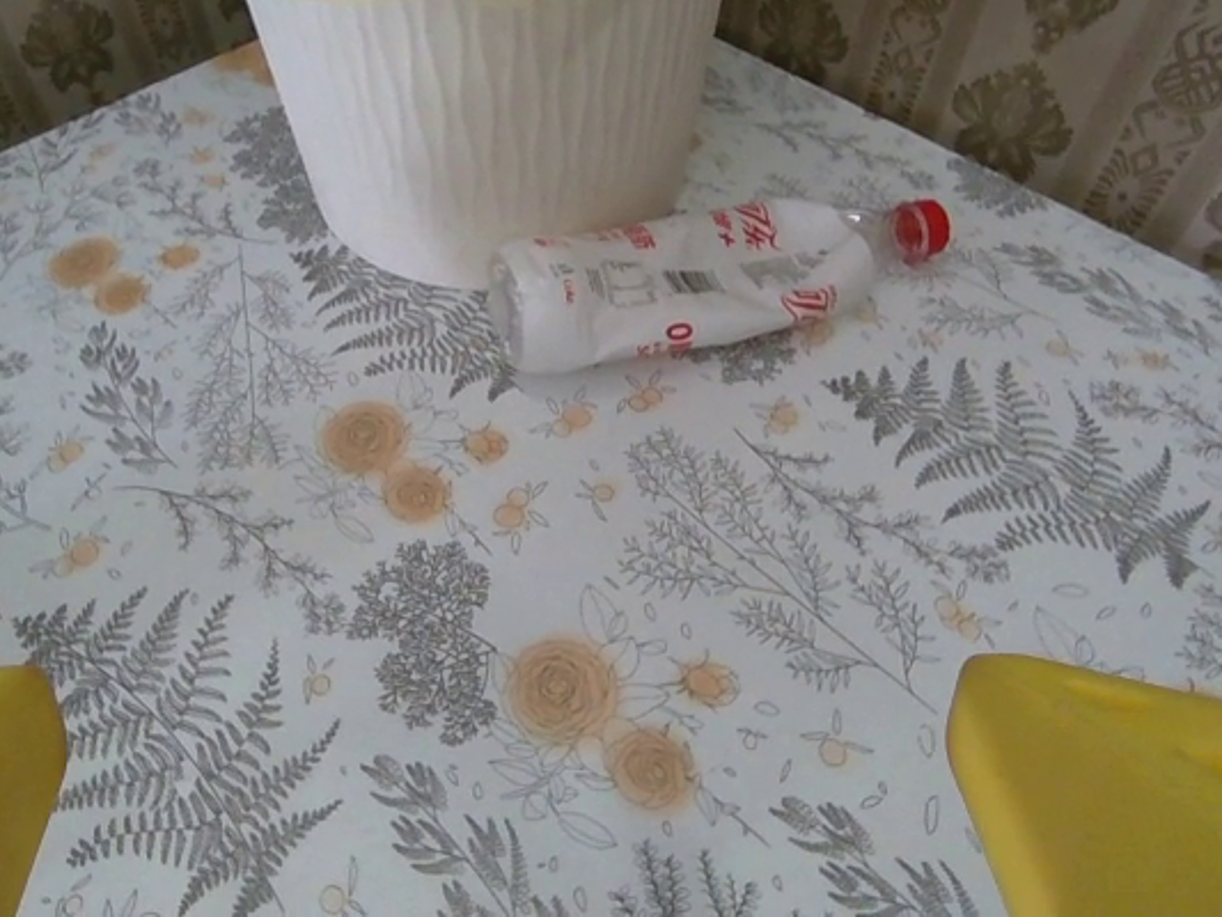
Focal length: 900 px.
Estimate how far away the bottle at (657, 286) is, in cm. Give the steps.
Actual span ≈ 23.3 cm
Edges: (492, 314), (947, 239)
Span in the image = √((947 - 492)² + (314 - 239)²) = 461 px
Depth = focal length · actual span / span in the image = 900 · 23.3 / 461 = 45.5 cm
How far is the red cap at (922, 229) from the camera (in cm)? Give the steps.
Actual span ≈ 3.0 cm
Edges: (922, 200), (922, 260)
Span in the image = 260 - 200 = 60 px
Depth = focal length · actual span / span in the image = 900 · 3.0 / 60 = 45.0 cm
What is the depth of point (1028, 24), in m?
0.473
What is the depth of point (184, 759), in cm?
32.5
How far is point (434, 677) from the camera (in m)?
0.340
